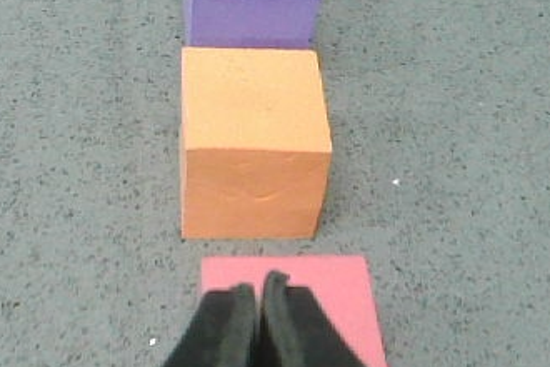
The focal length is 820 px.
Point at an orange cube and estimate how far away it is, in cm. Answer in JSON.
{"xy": [257, 147], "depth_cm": 31.8}
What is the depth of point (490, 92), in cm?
44.2
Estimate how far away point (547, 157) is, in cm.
41.4
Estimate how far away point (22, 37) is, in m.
0.43
